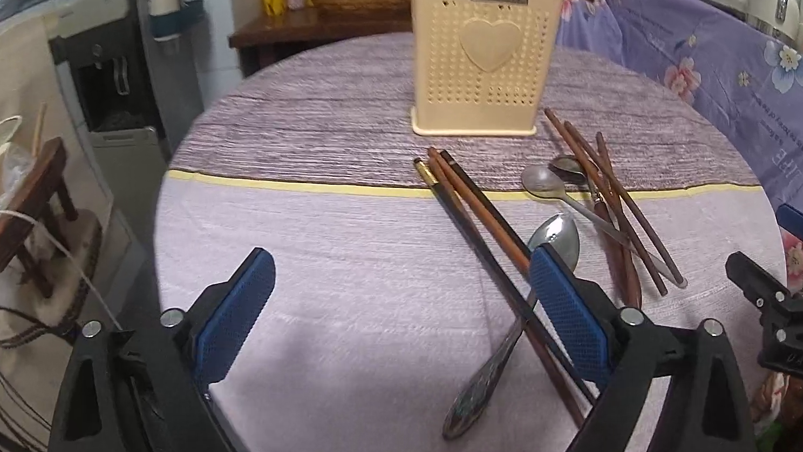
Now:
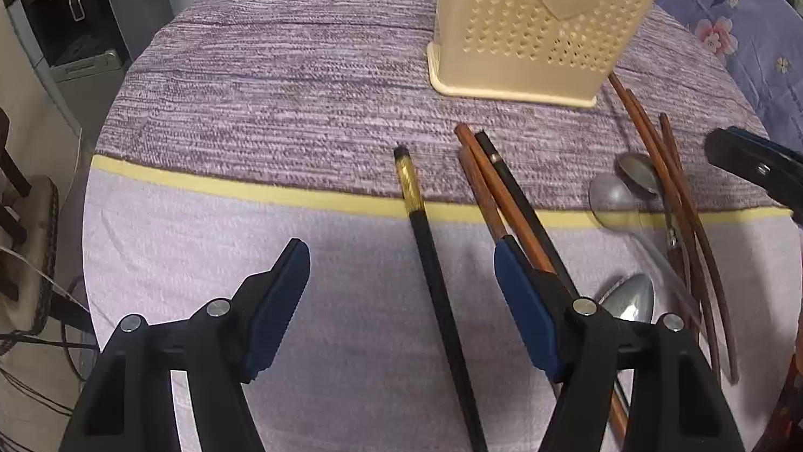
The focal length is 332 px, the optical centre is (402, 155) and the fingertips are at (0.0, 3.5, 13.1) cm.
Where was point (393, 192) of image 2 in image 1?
[386, 184]
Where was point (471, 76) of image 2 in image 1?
[438, 121]
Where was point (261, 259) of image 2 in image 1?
[298, 218]
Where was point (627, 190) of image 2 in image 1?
[555, 175]
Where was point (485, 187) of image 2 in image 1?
[446, 179]
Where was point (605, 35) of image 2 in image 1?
[524, 77]
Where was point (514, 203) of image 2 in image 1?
[466, 187]
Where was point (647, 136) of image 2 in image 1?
[573, 143]
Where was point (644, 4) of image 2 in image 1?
[547, 50]
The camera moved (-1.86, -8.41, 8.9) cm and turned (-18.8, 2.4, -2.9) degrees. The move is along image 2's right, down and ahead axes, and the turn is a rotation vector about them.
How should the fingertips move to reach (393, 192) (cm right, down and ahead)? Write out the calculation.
In image 1: (386, 184)
Lens distortion: small
With the camera's turn undone = (386, 184) rotated by (18.8, -2.4, 2.9) degrees = (373, 72)
Disparity in y = 72 - 192 = -120 px
Pixels from centre = 72 - 155 = -83 px
Depth = (focal length · move down - pixels from centre · move ahead) / disparity = (332 · (-8.41) - (-83) · 8.9) / (-120) = (-2792.12 - (-738.7)) / (-120) = -2053.42 / (-120) = 17.1 cm
Right of the camera = (x - centre x) · depth / focal length = (393 - 402) · 17.1 / 332 = -0.5 cm
Down from the camera = (y - centre y) · depth / focal length = (192 - 155) · 17.1 / 332 = 1.9 cm
From the fingertips = (right, down, depth) - fingertips = (-0.5, 1.9, 17.1) - (0.0, 3.5, 13.1) = (-0.5, -1.6, 4.0) cm
Between the fingers? no
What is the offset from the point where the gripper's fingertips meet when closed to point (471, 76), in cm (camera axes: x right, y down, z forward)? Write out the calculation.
In image 1: (438, 121)
Lens distortion: small
With the camera's turn undone = (438, 121) rotated by (18.8, -2.4, 2.9) degrees = (431, 5)
Disparity in y = 5 - 76 = -71 px
Pixels from centre = 5 - 155 = -150 px
Depth = (focal length · move down - pixels from centre · move ahead) / disparity = (332 · (-8.41) - (-150) · 8.9) / (-71) = (-2792.12 - (-1335)) / (-71) = -1457.12 / (-71) = 20.5 cm
Right of the camera ≈ 4.4 cm
Down from the camera ≈ -5.1 cm
From the fingertips = (right, down, depth) - fingertips = (4.4, -5.1, 20.5) - (0.0, 3.5, 13.1) = (4.4, -8.6, 7.4) cm
Between the fingers? no
